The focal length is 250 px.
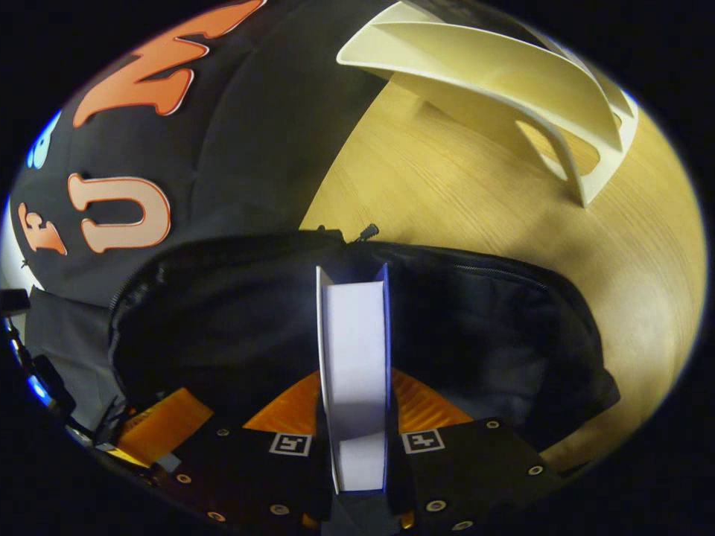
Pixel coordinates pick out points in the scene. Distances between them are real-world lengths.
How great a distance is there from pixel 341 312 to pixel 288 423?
0.228 feet

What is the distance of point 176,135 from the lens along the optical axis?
292mm

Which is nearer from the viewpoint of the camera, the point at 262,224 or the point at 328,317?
the point at 328,317

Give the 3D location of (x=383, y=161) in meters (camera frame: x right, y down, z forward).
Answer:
(0.047, -0.209, 0.378)

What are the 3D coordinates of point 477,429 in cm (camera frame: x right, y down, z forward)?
(4.5, 6.6, 5.9)

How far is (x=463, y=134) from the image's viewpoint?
0.25 m

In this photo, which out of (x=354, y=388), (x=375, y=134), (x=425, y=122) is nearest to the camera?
(x=354, y=388)

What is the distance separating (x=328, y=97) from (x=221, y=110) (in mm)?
216

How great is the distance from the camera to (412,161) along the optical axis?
0.32 metres

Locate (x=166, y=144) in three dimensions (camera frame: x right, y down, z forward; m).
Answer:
(-0.373, -0.284, 0.296)

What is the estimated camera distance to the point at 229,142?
373 millimetres

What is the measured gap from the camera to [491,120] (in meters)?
0.20

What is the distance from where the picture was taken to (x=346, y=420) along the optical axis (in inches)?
4.19

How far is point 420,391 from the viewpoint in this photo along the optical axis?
10.6 cm

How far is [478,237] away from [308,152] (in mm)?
435

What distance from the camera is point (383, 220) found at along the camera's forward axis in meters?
0.37

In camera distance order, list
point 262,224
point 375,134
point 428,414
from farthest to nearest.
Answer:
1. point 262,224
2. point 375,134
3. point 428,414

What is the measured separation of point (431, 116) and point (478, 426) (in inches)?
16.19

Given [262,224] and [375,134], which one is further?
[262,224]

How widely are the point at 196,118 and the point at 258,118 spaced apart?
0.13m

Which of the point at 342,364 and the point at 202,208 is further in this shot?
the point at 202,208

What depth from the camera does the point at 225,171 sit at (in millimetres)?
430

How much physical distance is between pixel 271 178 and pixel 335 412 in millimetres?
553
